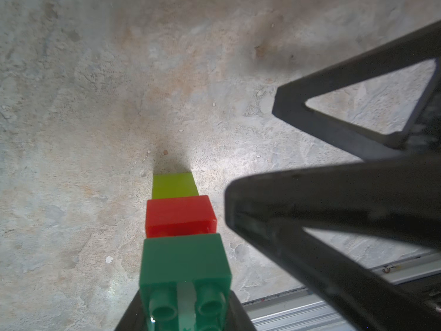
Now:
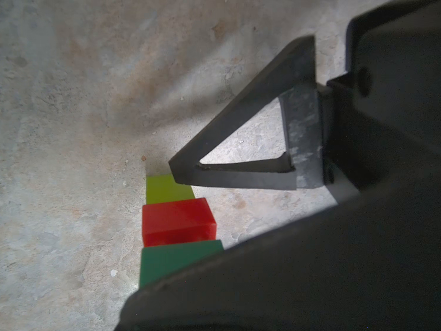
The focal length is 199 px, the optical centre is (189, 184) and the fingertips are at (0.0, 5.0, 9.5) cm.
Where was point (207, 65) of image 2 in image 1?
[243, 79]
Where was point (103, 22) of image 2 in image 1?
[159, 18]
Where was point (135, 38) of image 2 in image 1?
[184, 40]
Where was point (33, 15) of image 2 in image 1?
out of view
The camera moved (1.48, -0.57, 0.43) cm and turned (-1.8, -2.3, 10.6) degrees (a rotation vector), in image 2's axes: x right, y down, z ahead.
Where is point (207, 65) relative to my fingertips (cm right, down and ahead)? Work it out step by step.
Same point in image 1: (243, 79)
Lens distortion: small
Corrected for the turn = (243, 79) rotated by (1.8, 2.3, -10.6) degrees = (231, 61)
Disparity in x = 231 − 207 = 24 px
Pixels from centre = 231 − 189 = 42 px
Depth = (focal length × move right − pixels from centre × move ahead) / disparity = (199 × 1.48 − 42 × 0.43) / 24 = (294.52 − 18.06) / 24 = 276.46 / 24 = 11.5 cm
Right of the camera ≈ 1.0 cm
Down from the camera ≈ -6.5 cm
From the fingertips = (right, down, depth) − fingertips = (1.0, -6.5, 11.5) − (0.0, 5.0, 9.5) = (1.0, -11.5, 2.0) cm
Between the fingers? no
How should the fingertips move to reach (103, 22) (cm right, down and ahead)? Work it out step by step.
Same point in image 1: (159, 18)
Lens distortion: small
Corrected for the turn = (159, 18) rotated by (1.8, 2.3, -10.6) degrees = (135, 16)
Disparity in x = 135 − 103 = 32 px
Pixels from centre = 135 − 189 = -54 px
Depth = (focal length × move right − pixels from centre × move ahead) / disparity = (199 × 1.48 − (-54) × 0.43) / 32 = (294.52 − (-23.22)) / 32 = 317.74 / 32 = 9.9 cm
Right of the camera ≈ -4.3 cm
Down from the camera ≈ -7.6 cm
From the fingertips = (right, down, depth) − fingertips = (-4.3, -7.6, 9.9) − (0.0, 5.0, 9.5) = (-4.3, -12.6, 0.4) cm
Between the fingers? no
